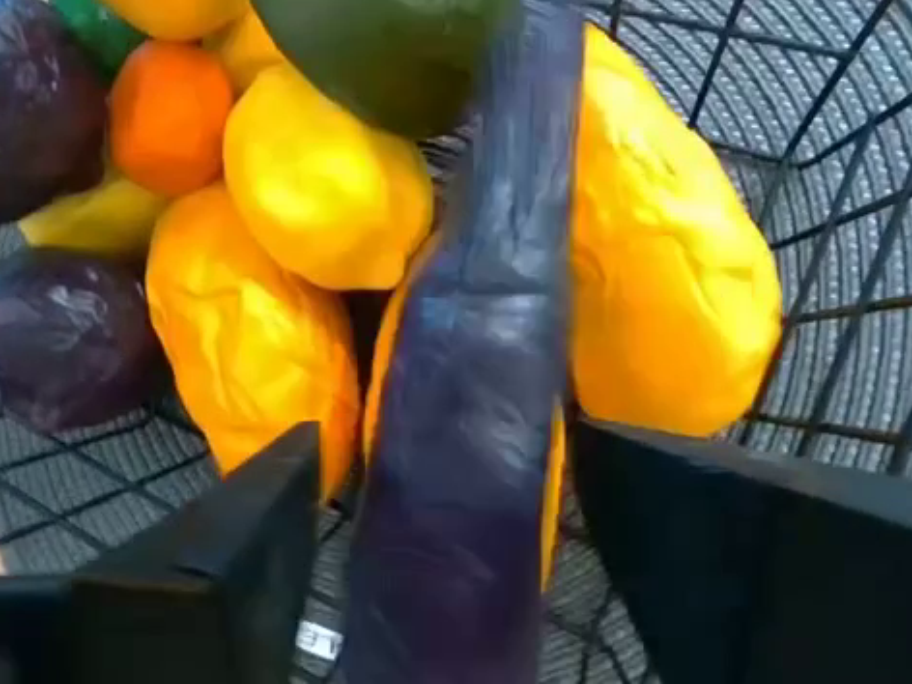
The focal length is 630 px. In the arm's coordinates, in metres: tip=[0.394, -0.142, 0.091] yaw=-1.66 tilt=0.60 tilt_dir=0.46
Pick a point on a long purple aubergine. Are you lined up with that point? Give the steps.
Long purple aubergine: pixel (443, 605)
Going straight down, the gripper lands at: (451, 443)
Error right in the image ≈ 0.000 m
Error up in the image ≈ -0.025 m
Image right, in the arm's axes = (cos(yaw), sin(yaw)) = (cos(-1.66), sin(-1.66)) = (-0.089, -0.996)
Image up, in the arm's axes = (-sin(yaw), cos(yaw)) = (0.996, -0.089)
Move = error right × image right + error up × image up = 0.000 × (-0.089, -0.996) + (-0.025) × (0.996, -0.089) = (-0.025, 0.002) m
Target = tip + move = (0.394, -0.142) + (-0.025, 0.002) = (0.369, -0.140) m
Distance to move = √((-0.025)² + 0.002²) = 0.025 m
Lined up (within 0.02 m)? 0.025 ≥ 0.02, so no
